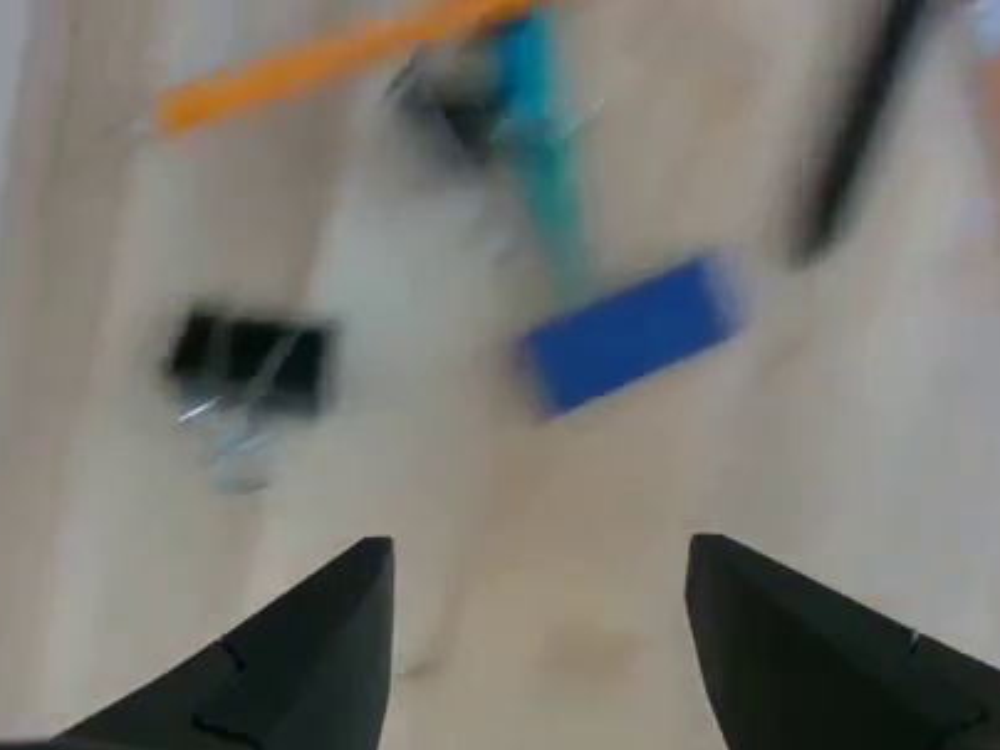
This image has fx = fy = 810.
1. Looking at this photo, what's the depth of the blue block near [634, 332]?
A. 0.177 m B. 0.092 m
A
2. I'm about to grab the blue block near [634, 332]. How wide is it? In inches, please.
0.7 in
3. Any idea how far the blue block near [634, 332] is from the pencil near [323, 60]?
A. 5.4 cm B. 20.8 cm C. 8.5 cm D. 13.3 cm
C
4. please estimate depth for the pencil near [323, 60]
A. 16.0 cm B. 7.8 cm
A
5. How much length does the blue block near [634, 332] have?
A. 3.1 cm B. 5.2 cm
B
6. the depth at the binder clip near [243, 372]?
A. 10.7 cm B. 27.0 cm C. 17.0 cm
C
